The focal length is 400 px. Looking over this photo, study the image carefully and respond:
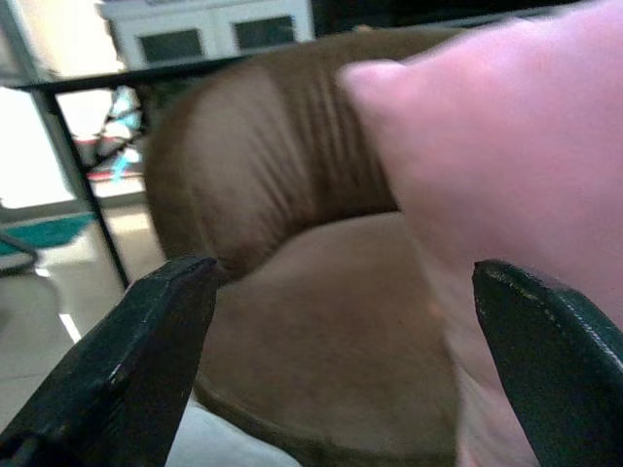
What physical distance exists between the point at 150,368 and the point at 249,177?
2.064 feet

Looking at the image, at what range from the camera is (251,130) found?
2.307 ft

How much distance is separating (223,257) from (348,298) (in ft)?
0.698

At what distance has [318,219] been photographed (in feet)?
2.646

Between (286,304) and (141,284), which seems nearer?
(141,284)

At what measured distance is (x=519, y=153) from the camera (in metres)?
0.205

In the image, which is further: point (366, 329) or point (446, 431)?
point (366, 329)

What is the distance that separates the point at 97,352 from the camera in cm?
6.2

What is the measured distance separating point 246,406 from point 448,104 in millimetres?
389

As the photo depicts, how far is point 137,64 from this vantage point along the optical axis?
141.5 cm

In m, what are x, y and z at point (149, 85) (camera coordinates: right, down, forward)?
(-0.384, -0.344, 0.914)

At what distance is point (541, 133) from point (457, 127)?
0.041m

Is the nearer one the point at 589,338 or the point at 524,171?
the point at 589,338

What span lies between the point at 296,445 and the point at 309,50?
70.8 centimetres

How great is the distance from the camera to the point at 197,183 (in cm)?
58.7

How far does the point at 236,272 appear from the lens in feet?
2.104

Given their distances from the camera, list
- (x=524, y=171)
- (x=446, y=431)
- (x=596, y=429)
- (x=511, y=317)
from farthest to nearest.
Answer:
(x=446, y=431)
(x=524, y=171)
(x=511, y=317)
(x=596, y=429)

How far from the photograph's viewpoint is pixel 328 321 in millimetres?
497

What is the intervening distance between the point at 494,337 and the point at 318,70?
77.4 cm

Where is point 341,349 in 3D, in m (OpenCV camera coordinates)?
(0.030, 0.134, 0.458)

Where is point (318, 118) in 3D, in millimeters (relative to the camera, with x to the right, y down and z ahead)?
(7, -224, 769)

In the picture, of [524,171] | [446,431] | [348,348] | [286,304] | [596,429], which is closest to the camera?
[596,429]

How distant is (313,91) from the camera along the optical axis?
2.538 ft
